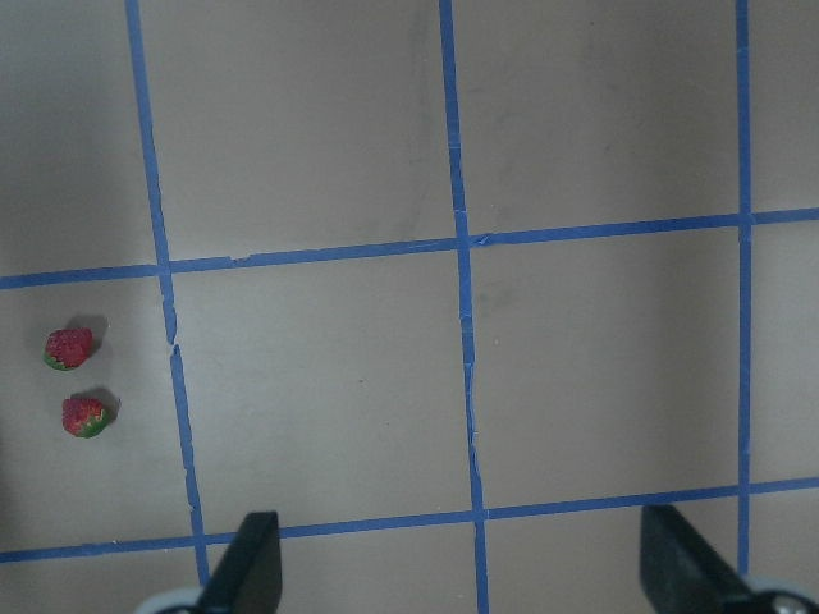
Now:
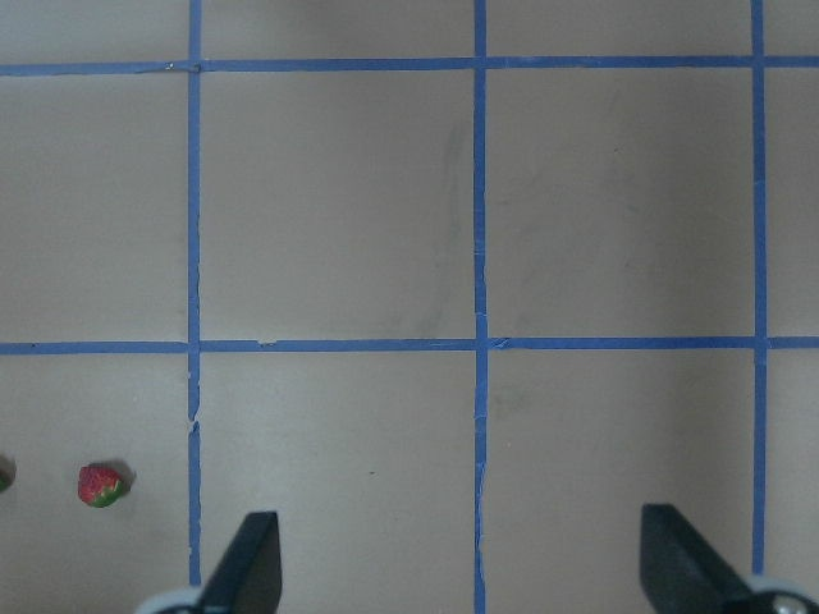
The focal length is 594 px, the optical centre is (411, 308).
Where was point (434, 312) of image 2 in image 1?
[411, 213]
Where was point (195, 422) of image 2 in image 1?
[174, 345]
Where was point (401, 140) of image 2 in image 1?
[361, 27]
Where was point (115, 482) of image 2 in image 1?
[100, 412]
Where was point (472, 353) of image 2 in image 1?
[454, 253]
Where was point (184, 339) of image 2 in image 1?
[153, 261]
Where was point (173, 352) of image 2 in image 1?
[143, 275]
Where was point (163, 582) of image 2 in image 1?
[162, 504]
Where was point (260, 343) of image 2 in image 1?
[233, 259]
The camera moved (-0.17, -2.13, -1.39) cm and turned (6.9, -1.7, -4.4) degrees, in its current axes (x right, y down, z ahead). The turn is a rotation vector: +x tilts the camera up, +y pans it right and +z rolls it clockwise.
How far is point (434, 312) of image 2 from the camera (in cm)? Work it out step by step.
Match in image 1: (411, 213)
Lens distortion: small
Corrected for the turn = (411, 213) rotated by (-6.9, 1.7, 4.4) degrees = (433, 286)
Shift in y = 286 − 312 = -26 px
Pixels from centre = 286 − 308 = -22 px
Depth = (focal length × move down − pixels from centre × move ahead) ÷ shift = (594 × (-2.13) − (-22) × (-1.39)) ÷ (-26) = (-1265.22 − 30.58) ÷ (-26) = -1295.8 ÷ (-26) = 49.8 cm
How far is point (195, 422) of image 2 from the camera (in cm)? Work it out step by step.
Match in image 1: (174, 345)
Lens distortion: small
Corrected for the turn = (174, 345) rotated by (-6.9, 1.7, 4.4) degrees = (186, 399)
Shift in y = 399 − 422 = -23 px
Pixels from centre = 399 − 308 = 91 px
Depth = (focal length × move down − pixels from centre × move ahead) ÷ shift = (594 × (-2.13) − 91 × (-1.39)) ÷ (-23) = (-1265.22 − (-126.49)) ÷ (-23) = -1138.73 ÷ (-23) = 49.5 cm
